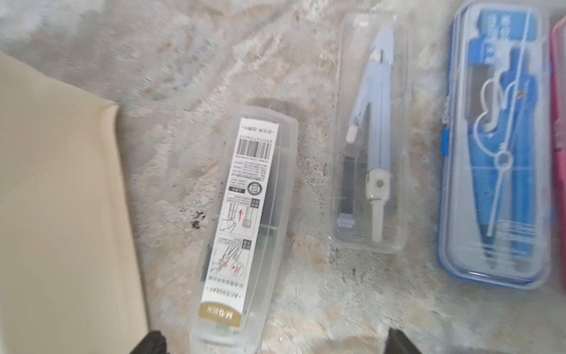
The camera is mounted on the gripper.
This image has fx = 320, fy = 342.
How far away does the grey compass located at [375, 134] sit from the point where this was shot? 20.6 centimeters.
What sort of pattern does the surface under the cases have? Mottled, stone-like grey and beige
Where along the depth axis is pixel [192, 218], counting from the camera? It's roughly 21.1 centimeters from the lens.
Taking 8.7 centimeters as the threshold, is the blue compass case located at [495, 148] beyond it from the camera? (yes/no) yes
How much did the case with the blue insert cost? I can't tell its price from the photo.
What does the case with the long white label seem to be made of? It seems to be made of clear plastic.
